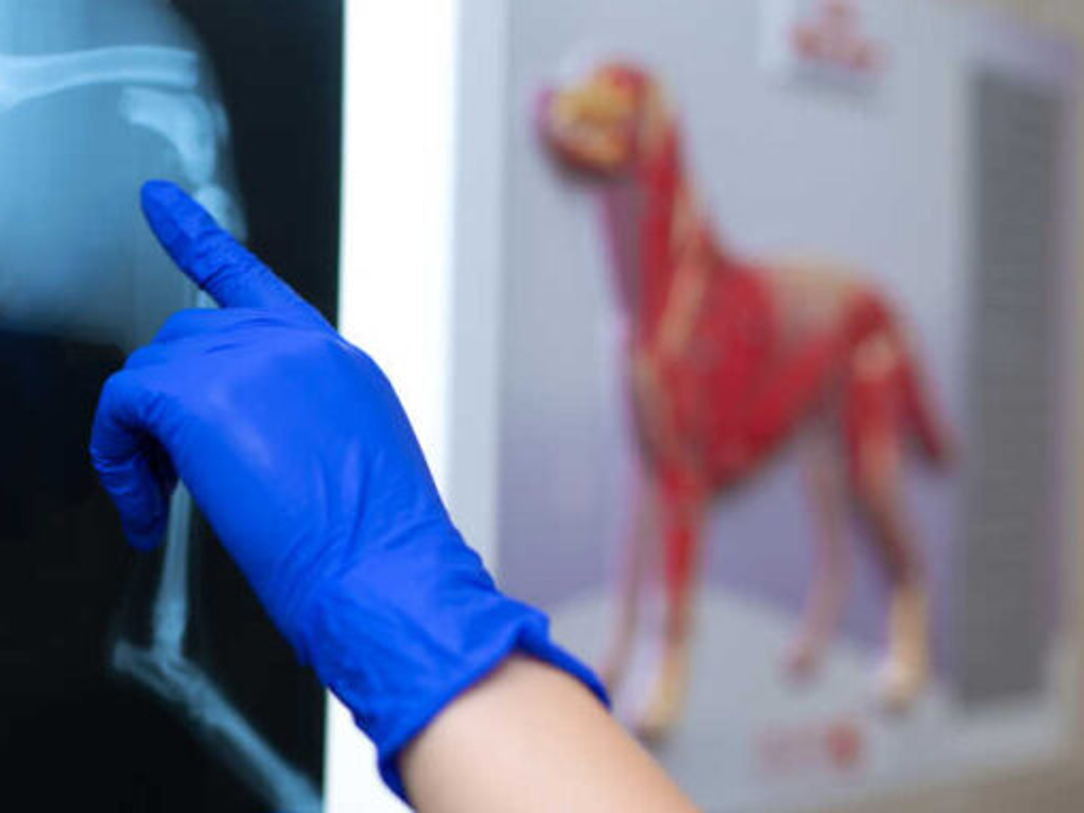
how far the glove cuff near (419, 639) from the blue latex glove near (308, 489)
[metres] A rough figure will do. Just the number.
0.07
How much is the width of the glove cuff (metres)? A rough figure will do. Just the number.
0.08
Jaw opening for the blue latex glove (metres)? A rough figure will do. Just the number.
0.10
Could you estimate how far the blue latex glove is from the camera (metres)? A rough figure will do. Just the number.
0.72
